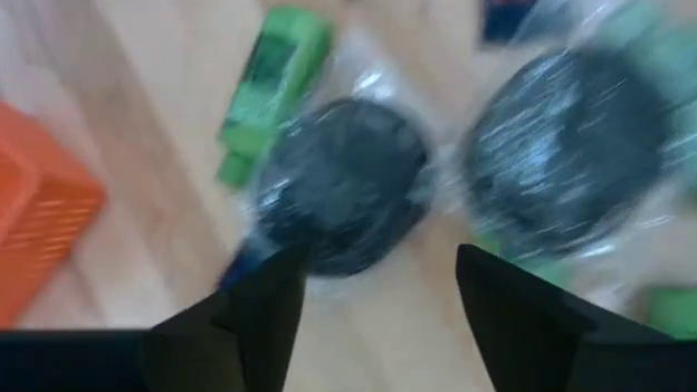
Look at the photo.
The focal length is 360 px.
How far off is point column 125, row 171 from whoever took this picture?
22.8 centimetres
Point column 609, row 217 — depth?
17.1 centimetres
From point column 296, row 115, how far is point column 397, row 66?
6.1 centimetres
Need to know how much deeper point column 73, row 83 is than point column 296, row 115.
4.4 centimetres
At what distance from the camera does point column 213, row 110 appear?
21.8 centimetres
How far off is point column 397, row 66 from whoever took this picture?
19.8 centimetres
